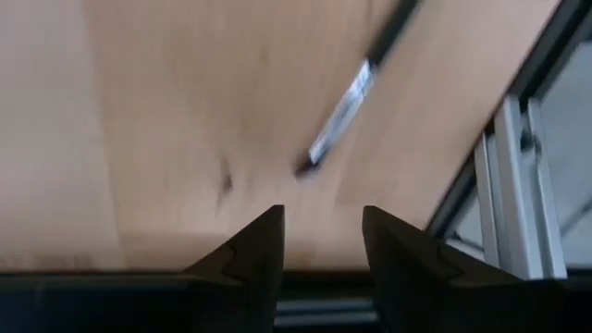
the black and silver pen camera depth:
4.5 in
